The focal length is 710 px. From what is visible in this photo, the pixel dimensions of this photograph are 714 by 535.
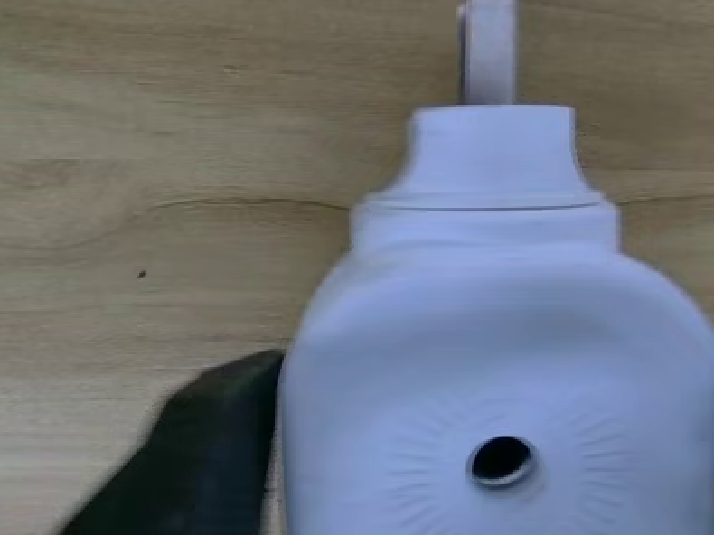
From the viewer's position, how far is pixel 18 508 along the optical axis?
0.131 m

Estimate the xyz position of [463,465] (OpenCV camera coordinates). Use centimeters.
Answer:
(1.3, 2.4, 8.5)

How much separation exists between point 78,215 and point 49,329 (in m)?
0.020

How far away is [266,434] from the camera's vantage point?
94 mm

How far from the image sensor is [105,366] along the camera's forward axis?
0.415 feet

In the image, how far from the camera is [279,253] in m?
0.123

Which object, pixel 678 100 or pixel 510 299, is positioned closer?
pixel 510 299

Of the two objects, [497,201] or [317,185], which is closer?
[497,201]

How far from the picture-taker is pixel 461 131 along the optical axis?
0.278ft

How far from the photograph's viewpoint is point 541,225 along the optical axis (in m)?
0.084

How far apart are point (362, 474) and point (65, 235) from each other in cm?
6.9

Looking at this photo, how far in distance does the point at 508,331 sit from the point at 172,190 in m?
0.066

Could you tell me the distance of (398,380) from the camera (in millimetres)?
84

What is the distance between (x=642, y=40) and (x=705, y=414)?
2.60 inches

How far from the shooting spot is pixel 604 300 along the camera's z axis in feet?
0.265

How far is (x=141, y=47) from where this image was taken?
11.7 centimetres

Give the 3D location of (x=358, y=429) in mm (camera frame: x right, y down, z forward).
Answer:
(0, 20, 85)

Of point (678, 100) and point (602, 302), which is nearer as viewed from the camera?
point (602, 302)

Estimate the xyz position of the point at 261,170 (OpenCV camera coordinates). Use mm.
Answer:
(-16, -16, 121)

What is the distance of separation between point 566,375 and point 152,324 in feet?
0.243
